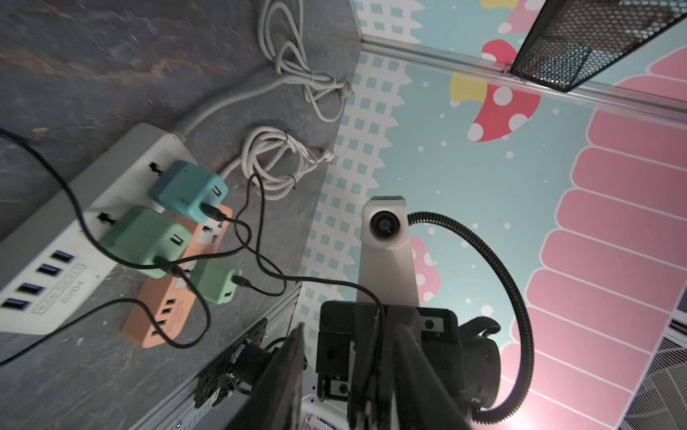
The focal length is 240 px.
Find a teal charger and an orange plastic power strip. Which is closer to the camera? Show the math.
Teal charger: pixel (187, 185), depth ≈ 20.5 cm
Orange plastic power strip: pixel (170, 299), depth ≈ 27.1 cm
Compare the depths: 20.5 < 27.1
Closer: teal charger
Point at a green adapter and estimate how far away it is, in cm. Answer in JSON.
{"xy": [146, 235], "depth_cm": 18.1}
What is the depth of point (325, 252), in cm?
79.1
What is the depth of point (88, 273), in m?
0.181
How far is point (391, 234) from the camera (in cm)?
17.9
